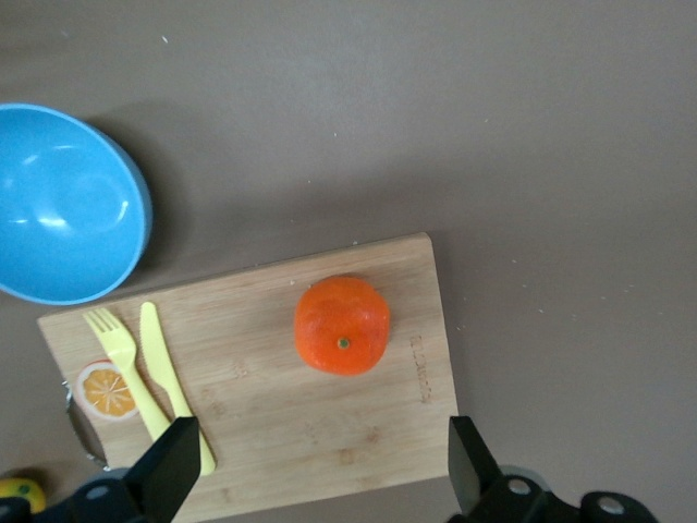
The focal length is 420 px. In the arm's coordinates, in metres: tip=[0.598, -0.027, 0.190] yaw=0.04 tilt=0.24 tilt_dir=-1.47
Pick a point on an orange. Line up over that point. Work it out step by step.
Orange: at (343, 326)
Going straight down, the gripper lands at: (334, 285)
Error right in the picture ≈ 0.006 m
Error up in the picture ≈ -0.022 m
Picture right, in the arm's axes = (cos(yaw), sin(yaw)) = (cos(0.04), sin(0.04)) = (0.999, 0.040)
Picture up, in the arm's axes = (-sin(yaw), cos(yaw)) = (-0.040, 0.999)
Move = error right × picture right + error up × picture up = 0.006 × (0.999, 0.040) + (-0.022) × (-0.040, 0.999) = (0.007, -0.022) m
Goal = tip + move = (0.598, -0.027) + (0.007, -0.022) = (0.605, -0.049) m
Distance to move = √(0.007² + (-0.022)²) = 0.023 m
Lined up already (within 0.02 m)? 0.023 ≥ 0.02, so no
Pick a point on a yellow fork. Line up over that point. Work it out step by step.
Yellow fork: at (125, 365)
Going straight down, the gripper lands at: (334, 285)
Error right in the picture ≈ -0.177 m
Error up in the picture ≈ -0.077 m
Picture right, in the arm's axes = (cos(yaw), sin(yaw)) = (cos(0.04), sin(0.04)) = (0.999, 0.040)
Picture up, in the arm's axes = (-sin(yaw), cos(yaw)) = (-0.040, 0.999)
Move = error right × picture right + error up × picture up = -0.177 × (0.999, 0.040) + (-0.077) × (-0.040, 0.999) = (-0.174, -0.084) m
Goal = tip + move = (0.598, -0.027) + (-0.174, -0.084) = (0.424, -0.111) m
Distance to move = √((-0.174)² + (-0.084)²) = 0.193 m
Lined up already (within 0.02 m)? 0.193 ≥ 0.02, so no
